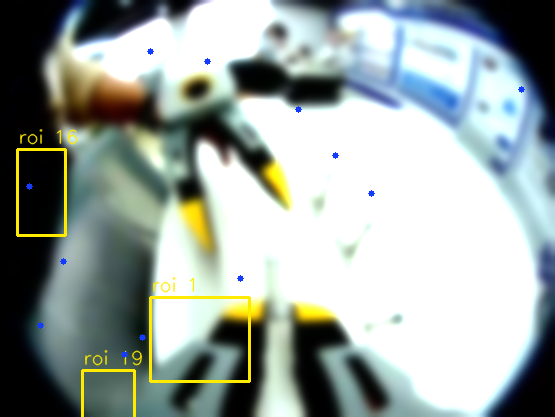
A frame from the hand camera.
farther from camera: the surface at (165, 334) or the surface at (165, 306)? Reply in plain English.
The surface at (165, 306), it's more distant.
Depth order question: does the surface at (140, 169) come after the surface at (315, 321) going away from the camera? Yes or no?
Yes.
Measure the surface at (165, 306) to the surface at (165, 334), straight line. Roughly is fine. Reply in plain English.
Roughly 33 mm.
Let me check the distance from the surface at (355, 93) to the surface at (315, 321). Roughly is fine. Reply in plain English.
About 3945 mm apart.
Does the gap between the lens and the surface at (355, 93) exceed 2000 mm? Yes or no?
Yes.
